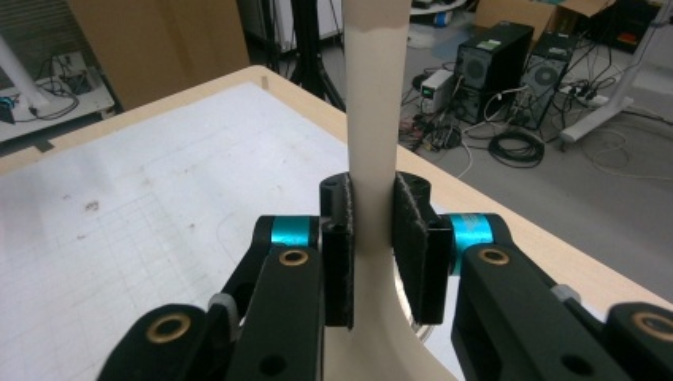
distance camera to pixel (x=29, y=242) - 42 cm.
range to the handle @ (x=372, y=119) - 9 cm.
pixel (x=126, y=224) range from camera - 43 cm.
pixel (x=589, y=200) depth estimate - 127 cm.
